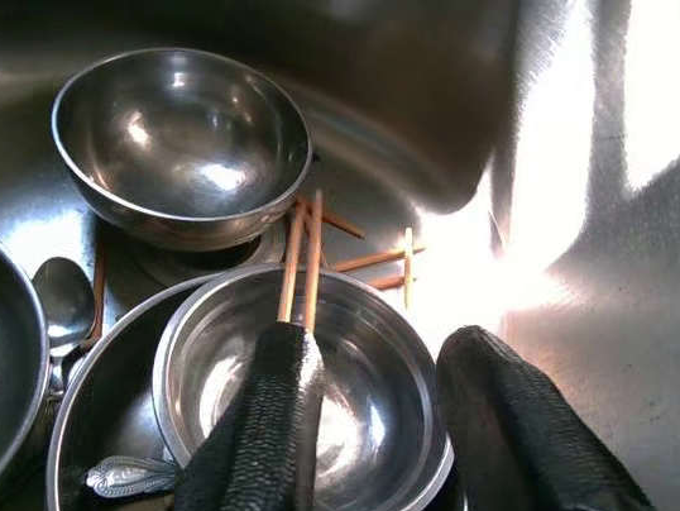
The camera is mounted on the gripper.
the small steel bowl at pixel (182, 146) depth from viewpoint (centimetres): 33.7
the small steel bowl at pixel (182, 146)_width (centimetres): 15.1
